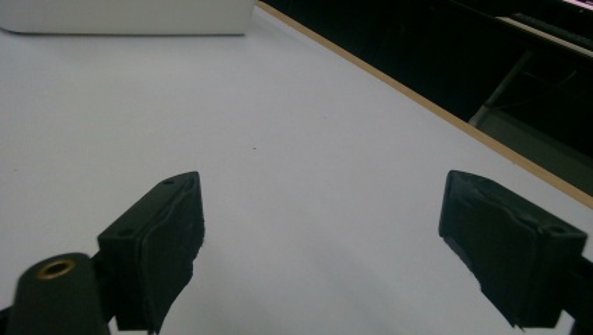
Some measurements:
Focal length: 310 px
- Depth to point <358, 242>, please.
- Roughly 197 mm from the viewpoint.
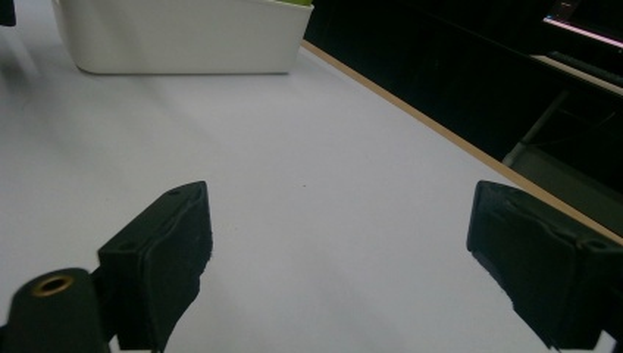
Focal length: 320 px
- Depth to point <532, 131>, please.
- Roughly 1448 mm from the viewpoint.
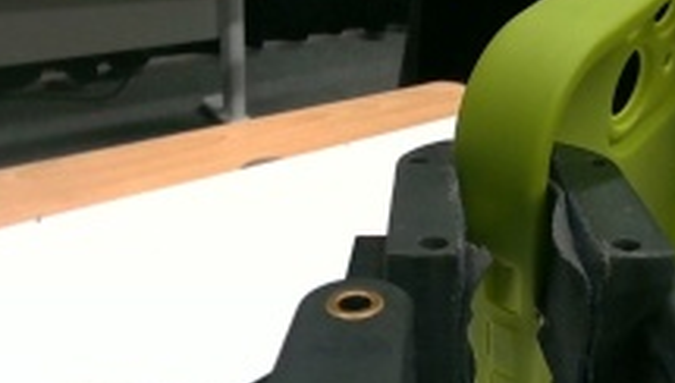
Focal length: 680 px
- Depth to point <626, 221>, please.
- Roughly 81 mm from the viewpoint.
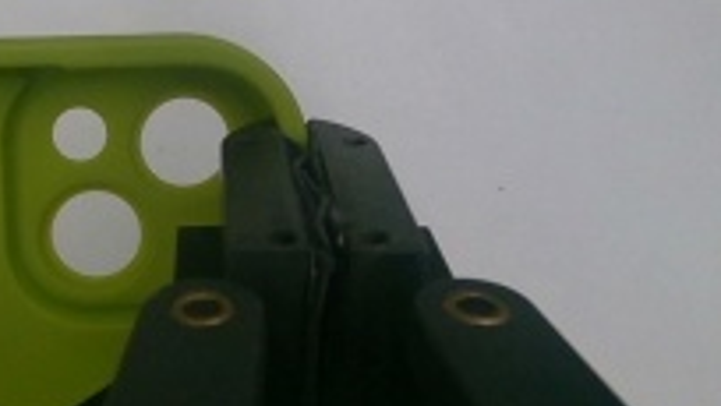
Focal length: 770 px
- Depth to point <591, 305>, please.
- Roughly 242 mm from the viewpoint.
